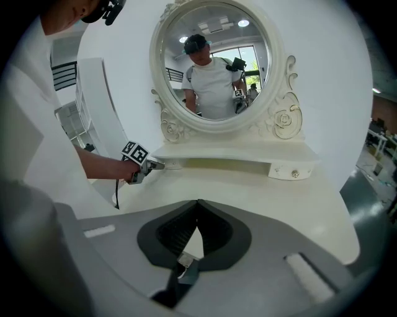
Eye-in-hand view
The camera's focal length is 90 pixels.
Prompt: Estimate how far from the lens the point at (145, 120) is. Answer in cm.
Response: roughly 59.5cm

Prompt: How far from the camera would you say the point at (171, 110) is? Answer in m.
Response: roughly 0.427m

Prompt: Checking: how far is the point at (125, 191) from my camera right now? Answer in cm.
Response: roughly 41.5cm

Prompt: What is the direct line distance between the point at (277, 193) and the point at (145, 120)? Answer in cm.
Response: roughly 82.6cm

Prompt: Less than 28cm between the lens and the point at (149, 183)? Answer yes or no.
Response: no

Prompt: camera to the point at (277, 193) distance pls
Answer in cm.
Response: roughly 24.1cm

